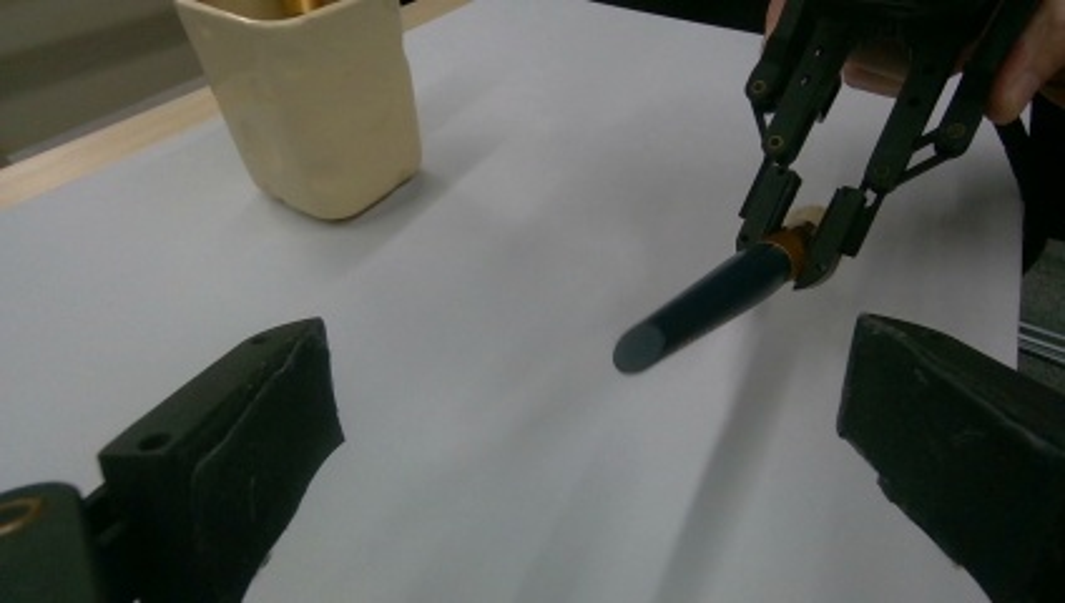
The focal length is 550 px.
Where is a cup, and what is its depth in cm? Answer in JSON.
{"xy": [300, 56], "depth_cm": 23.6}
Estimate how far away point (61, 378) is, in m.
0.234
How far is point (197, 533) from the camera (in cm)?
6.0
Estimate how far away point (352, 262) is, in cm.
28.5
